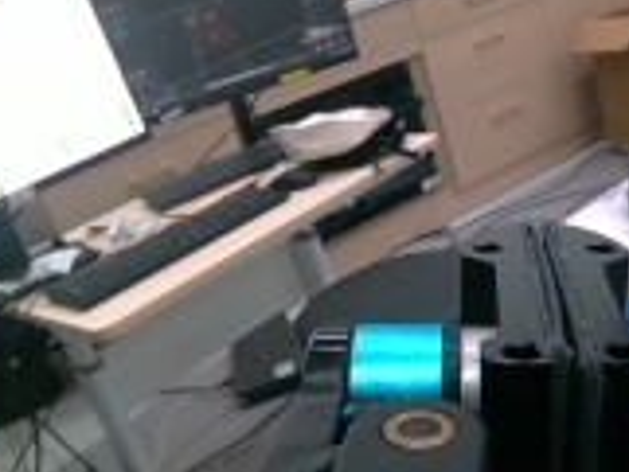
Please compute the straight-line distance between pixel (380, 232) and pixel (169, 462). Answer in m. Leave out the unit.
1.13

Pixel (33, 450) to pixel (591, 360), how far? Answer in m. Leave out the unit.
2.56

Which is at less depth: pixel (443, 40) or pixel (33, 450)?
pixel (33, 450)

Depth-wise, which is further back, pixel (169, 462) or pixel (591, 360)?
pixel (169, 462)

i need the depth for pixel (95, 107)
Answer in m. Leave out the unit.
1.65

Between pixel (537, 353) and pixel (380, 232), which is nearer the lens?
pixel (537, 353)

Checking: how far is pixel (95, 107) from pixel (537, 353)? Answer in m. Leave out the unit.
1.64

